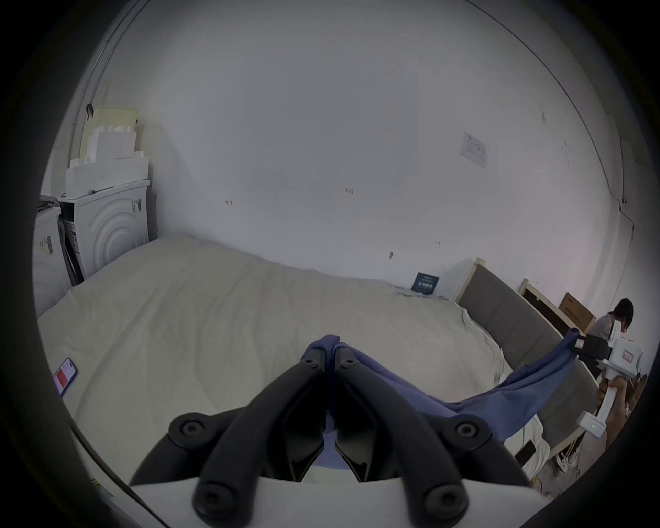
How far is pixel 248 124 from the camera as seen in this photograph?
807 mm

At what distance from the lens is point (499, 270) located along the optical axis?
1.164 meters

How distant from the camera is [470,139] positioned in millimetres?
803

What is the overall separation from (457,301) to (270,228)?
4.305ft

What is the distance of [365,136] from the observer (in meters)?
0.849

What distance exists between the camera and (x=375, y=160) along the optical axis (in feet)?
2.955

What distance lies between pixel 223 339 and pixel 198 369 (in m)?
0.131

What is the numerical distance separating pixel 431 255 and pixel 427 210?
291 mm

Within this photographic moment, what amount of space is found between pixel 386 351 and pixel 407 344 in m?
0.112

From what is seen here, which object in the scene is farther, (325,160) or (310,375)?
(325,160)

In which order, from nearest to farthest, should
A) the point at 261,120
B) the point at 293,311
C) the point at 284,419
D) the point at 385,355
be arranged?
the point at 284,419
the point at 385,355
the point at 293,311
the point at 261,120

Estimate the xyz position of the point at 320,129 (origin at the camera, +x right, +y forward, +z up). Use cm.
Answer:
(-5.1, 83.5, 68.8)

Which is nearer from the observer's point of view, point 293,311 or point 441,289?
point 293,311

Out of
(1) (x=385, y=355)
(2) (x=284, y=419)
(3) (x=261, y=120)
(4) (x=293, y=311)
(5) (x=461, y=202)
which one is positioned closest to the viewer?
(2) (x=284, y=419)

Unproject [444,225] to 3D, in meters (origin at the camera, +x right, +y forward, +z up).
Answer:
(0.695, 1.039, 0.239)

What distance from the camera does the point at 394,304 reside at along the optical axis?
37.52 inches

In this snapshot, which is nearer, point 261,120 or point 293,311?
point 293,311

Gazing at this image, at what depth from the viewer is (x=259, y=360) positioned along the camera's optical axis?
0.487 m

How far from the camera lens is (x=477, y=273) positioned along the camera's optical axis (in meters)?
1.027

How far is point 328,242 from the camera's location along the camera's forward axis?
1086 mm

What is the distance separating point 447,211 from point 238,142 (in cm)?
125.5

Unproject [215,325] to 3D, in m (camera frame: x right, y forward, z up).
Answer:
(-0.371, 0.536, -0.196)

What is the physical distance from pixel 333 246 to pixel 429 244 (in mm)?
593
